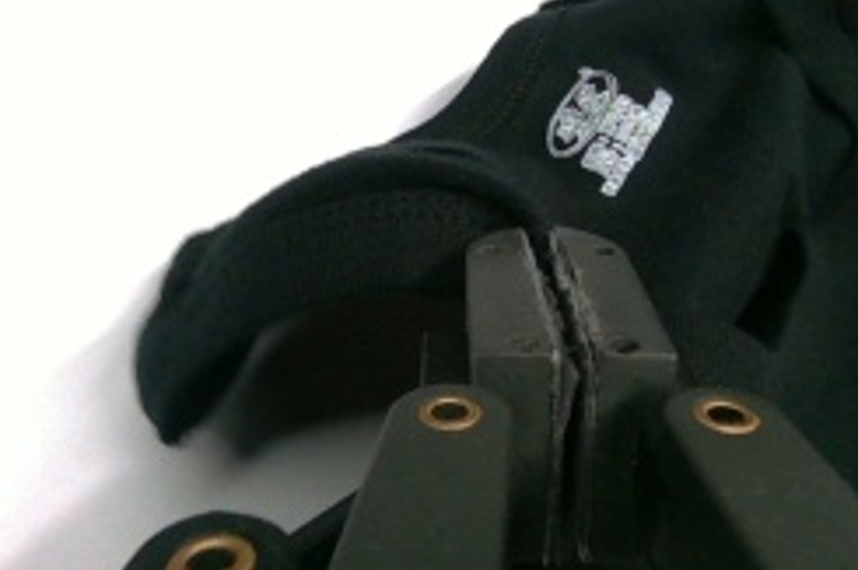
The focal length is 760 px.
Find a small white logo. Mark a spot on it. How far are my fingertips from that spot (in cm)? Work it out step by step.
Where the fingertips would meet: pixel (537, 295), depth: about 11.4 cm
Small white logo: pixel (614, 127), depth: about 17.6 cm
Ahead = object depth - fingertip depth = 17.6 - 11.4 = 6.2 cm
Right of the fingertips: about 2.3 cm
Down from the fingertips: about -3.5 cm
Distance = sqrt(ahead^2 + right^2 + down^2) = sqrt(6.2^2 + 2.3^2 + (-3.5)^2) = 7.5 cm
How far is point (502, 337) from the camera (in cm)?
8.4
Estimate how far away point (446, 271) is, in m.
0.119
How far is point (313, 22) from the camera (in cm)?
24.5
